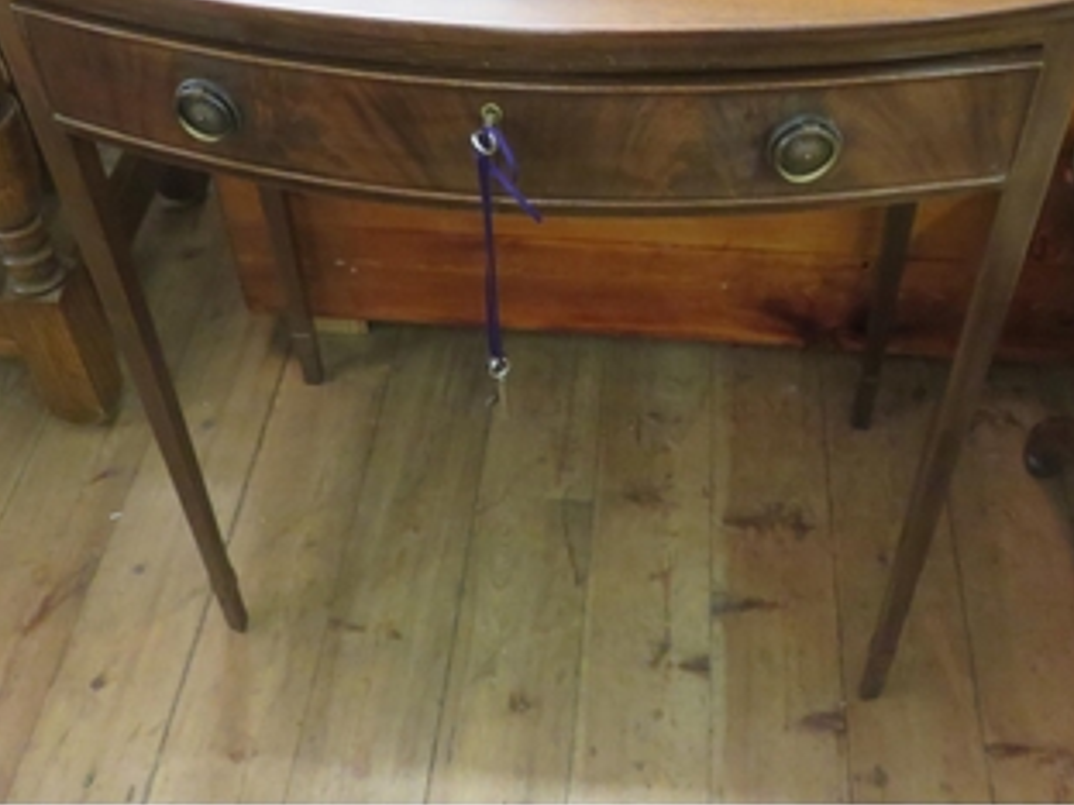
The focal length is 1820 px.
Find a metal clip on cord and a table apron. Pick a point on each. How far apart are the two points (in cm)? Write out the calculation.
Metal clip on cord: pixel (487, 194), depth ≈ 116.3 cm
Table apron: pixel (545, 122), depth ≈ 112.9 cm
Difference across the image ≈ 5.9 cm
Depth difference = 116.3 - 112.9 = 3.4 cm
Straight-line distance = √(difference across the image² + depth difference²) = √(5.9² + 3.4²) = 6.8 cm
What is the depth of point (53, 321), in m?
1.712
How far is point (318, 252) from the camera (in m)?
1.795
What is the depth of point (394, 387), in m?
1.860
